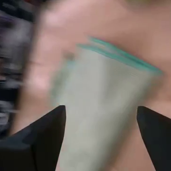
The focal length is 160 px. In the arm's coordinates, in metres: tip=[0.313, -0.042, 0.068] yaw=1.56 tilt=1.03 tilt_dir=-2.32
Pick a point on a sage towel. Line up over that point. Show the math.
Sage towel: pixel (102, 90)
Spot straight below the gripper: (161, 115)
Error right in the image ≈ -0.085 m
Error up in the image ≈ 0.041 m
Image right, in the arm's axes = (cos(yaw), sin(yaw)) = (cos(1.56), sin(1.56)) = (0.011, 1.000)
Image up, in the arm's axes = (-sin(yaw), cos(yaw)) = (-1.000, 0.011)
Move = error right * image right + error up * image up = -0.085 * (0.011, 1.000) + 0.041 * (-1.000, 0.011) = (-0.042, -0.085) m
New position = tip + move = (0.313, -0.042) + (-0.042, -0.085) = (0.271, -0.127) m
Length of the move = sqrt((-0.042)^2 + (-0.085)^2) = 0.095 m
Already lined up (within 0.02 m)? 0.095 >= 0.02, so no
